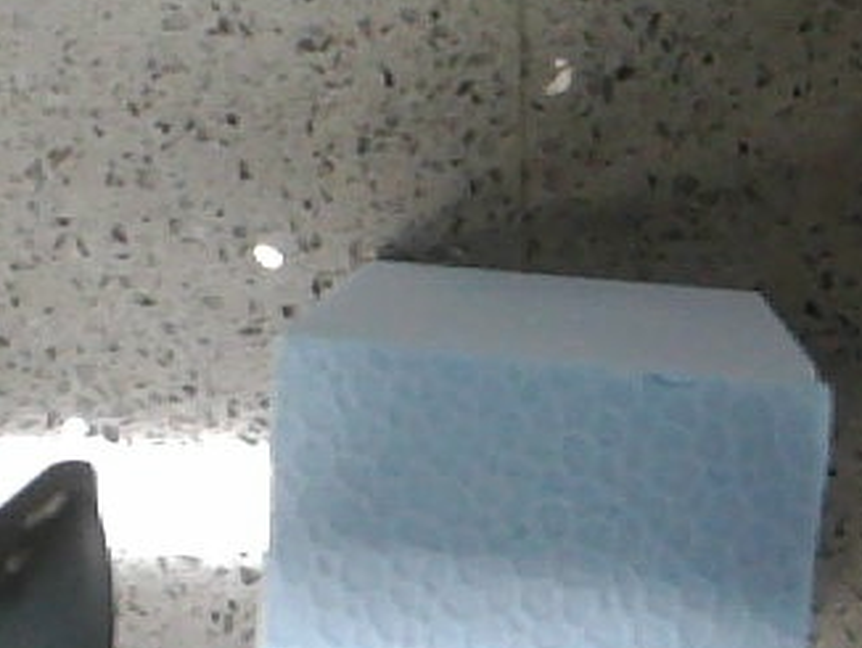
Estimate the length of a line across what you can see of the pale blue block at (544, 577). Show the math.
Physical size ≈ 5.8 cm
Opposite edges: (271, 555), (808, 599)
Size in pixels = √((808 − 271)² + (599 − 555)²) = 539 px
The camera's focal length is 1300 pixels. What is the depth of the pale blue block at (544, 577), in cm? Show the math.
Depth = focal length × physical size / size in pixels = 1300 × 5.8 / 539 = 14.0 cm
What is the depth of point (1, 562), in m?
0.094
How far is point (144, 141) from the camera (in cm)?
20.3
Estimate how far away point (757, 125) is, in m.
0.194
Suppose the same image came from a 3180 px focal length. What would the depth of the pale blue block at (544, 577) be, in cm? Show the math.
Depth = focal length × physical size / size in pixels = 3180 × 5.8 / 539 = 34.2 cm
